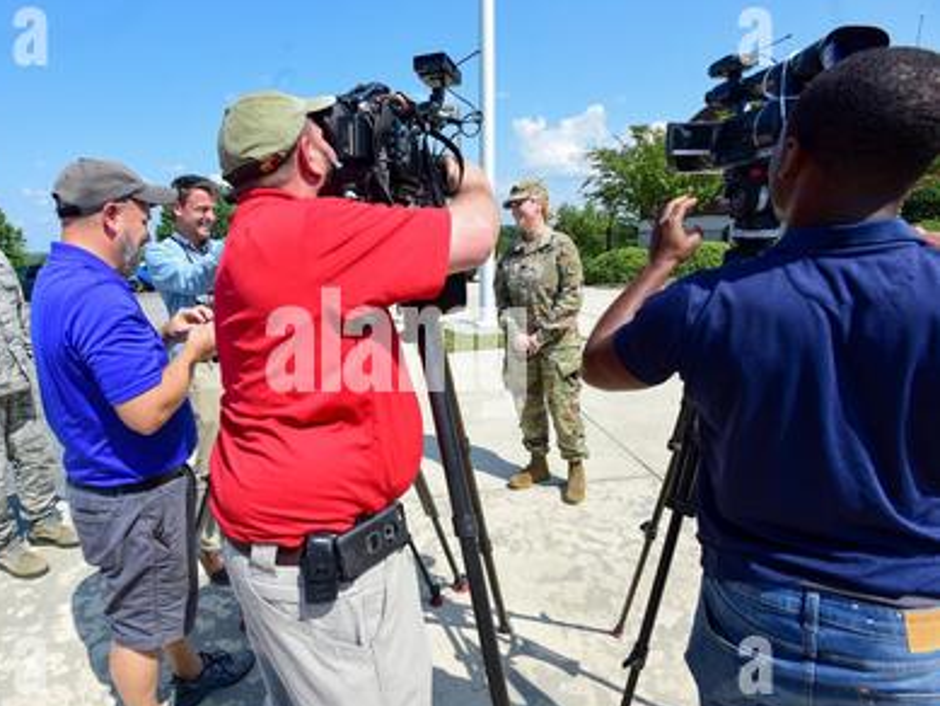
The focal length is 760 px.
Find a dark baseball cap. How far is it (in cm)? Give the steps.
Location: (102, 187)
Endpoints: (54, 187), (175, 192)
Apparent size = sqrt((175 - 54)**2 + (192 - 187)**2) = 121 px
True size ~ 27.7 cm
Distance from the camera = focal length * true size / apparent size = 760 * 27.7 / 121 = 174.0 cm
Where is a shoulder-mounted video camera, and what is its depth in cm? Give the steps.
Location: (755, 124)
Endpoints: (726, 197), (842, 27)
Apparent size = sqrt((842 - 726)**2 + (197 - 27)**2) = 206 px
True size ~ 37.7 cm
Distance from the camera = focal length * true size / apparent size = 760 * 37.7 / 206 = 139.1 cm
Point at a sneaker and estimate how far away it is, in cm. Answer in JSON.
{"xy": [211, 680], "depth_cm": 220.6}
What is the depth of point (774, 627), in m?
1.196
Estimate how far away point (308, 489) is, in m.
1.339
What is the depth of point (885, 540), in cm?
113.2
